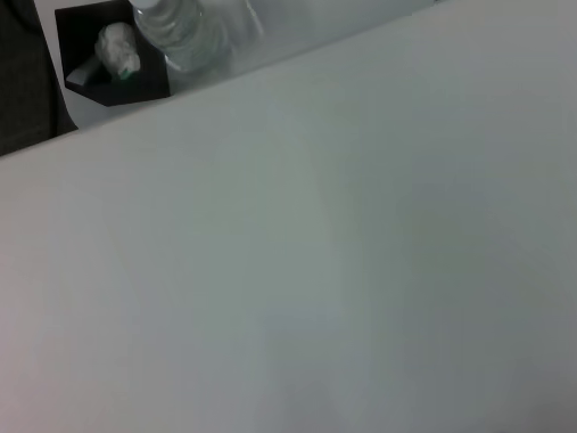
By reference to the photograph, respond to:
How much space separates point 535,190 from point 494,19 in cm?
4.8

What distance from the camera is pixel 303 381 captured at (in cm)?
20.2

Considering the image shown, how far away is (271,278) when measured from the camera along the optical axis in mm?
202

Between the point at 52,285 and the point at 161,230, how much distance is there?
0.038 m

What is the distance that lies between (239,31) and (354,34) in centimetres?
53.4

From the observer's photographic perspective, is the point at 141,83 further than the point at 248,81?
Yes

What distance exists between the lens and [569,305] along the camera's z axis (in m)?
0.195

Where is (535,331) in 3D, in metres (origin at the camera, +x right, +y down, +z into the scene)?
(0.068, 0.032, 0.196)

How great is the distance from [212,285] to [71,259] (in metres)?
0.044

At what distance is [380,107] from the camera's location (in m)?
0.198

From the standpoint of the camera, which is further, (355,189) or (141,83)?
(141,83)

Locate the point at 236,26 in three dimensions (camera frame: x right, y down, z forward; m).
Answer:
(-0.054, -0.194, 0.709)

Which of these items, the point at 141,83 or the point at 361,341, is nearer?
the point at 361,341

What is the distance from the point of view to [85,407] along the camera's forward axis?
20.8cm

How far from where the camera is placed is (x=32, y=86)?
3.484ft

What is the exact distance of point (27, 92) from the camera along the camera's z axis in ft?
3.489

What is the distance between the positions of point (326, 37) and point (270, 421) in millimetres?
557

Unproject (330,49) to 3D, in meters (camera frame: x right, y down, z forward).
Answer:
(0.012, -0.048, 0.199)

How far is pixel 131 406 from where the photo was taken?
0.207 metres

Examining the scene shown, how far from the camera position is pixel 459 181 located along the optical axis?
0.646 feet
